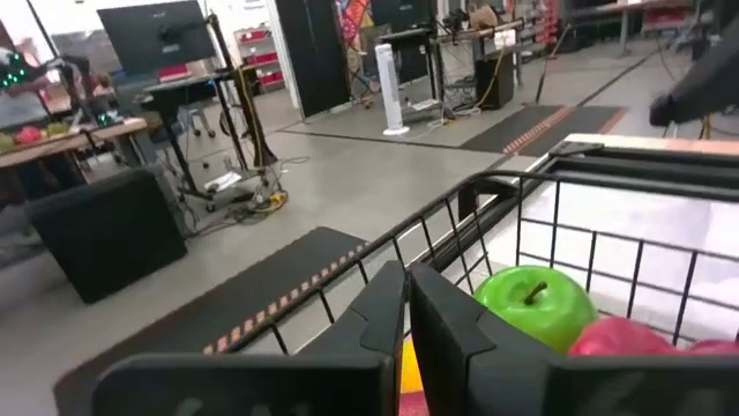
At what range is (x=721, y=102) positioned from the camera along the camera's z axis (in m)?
0.148

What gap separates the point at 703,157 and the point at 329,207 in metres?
2.248

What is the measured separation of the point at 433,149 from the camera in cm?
323.0

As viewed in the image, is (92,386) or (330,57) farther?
(330,57)

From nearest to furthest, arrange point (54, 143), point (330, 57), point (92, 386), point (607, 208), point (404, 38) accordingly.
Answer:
point (607, 208) → point (92, 386) → point (54, 143) → point (404, 38) → point (330, 57)

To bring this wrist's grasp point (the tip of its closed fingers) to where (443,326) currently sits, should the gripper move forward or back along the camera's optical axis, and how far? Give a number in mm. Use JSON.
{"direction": "back", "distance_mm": 40}

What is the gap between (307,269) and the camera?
1.940 m

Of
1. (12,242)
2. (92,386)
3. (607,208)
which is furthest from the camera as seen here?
(12,242)

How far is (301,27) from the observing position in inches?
181.75

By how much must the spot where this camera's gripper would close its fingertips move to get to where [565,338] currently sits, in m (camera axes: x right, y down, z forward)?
(0.096, 0.051, 0.095)

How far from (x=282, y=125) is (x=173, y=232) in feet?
10.412

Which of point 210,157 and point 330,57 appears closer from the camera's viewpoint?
point 210,157

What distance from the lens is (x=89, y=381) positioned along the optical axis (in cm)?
149.6

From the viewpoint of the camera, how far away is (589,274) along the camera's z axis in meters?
0.293

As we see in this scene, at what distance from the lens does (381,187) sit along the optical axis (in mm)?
2726

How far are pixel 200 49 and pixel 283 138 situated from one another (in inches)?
71.38

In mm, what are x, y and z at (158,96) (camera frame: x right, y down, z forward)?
(-1588, -852, 2751)

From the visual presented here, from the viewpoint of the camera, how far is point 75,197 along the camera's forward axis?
6.321 feet

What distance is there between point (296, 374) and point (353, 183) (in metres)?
2.896

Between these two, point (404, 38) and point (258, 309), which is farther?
point (404, 38)

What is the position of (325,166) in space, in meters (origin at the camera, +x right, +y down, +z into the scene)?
(-0.431, -0.401, 3.380)

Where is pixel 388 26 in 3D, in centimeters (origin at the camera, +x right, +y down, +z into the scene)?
(15.7, -186.1, 373.9)

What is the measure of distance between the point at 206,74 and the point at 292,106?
2.737 meters

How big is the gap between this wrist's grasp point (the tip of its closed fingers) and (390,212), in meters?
2.254

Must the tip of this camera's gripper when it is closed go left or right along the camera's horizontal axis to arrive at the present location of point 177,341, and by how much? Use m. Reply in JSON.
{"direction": "left", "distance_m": 0.864}

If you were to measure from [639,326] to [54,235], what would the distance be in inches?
94.47

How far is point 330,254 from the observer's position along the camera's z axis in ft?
6.653
